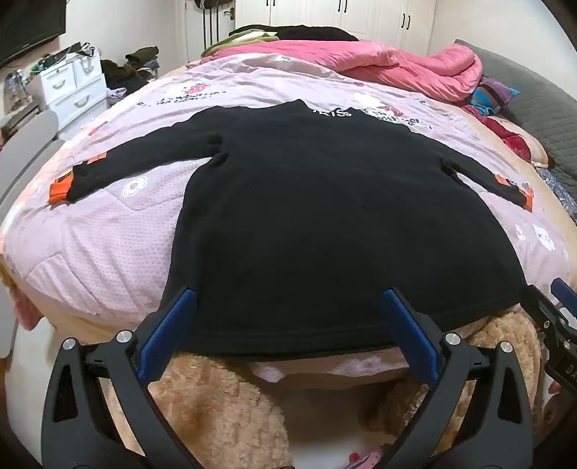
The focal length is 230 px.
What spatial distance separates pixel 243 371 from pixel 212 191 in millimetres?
172

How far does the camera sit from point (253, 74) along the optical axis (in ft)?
1.949

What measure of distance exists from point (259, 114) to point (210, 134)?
11.7 cm

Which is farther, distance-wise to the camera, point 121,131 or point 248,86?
point 248,86

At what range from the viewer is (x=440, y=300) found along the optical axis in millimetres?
177

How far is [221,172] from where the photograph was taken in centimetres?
23.5

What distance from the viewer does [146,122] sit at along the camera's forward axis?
0.367 meters

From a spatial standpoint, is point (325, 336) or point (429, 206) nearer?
point (325, 336)

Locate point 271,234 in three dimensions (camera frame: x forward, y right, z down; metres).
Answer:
(0.199, -0.015, 0.000)

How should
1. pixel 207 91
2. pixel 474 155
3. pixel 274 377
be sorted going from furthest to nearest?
pixel 207 91 → pixel 474 155 → pixel 274 377

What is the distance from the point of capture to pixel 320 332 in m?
0.164

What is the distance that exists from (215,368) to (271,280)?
0.087 meters

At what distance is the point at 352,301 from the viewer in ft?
0.577

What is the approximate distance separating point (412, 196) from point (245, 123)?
0.913ft

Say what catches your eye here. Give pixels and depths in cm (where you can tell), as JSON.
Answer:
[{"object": "TV", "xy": [24, 25]}, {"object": "pink quilt", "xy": [100, 247], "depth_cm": 18.4}]

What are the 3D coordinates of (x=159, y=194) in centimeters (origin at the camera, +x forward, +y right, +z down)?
(23.1, -15.1, -4.6)

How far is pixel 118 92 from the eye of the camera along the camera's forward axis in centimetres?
100.9

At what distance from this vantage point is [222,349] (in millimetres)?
150
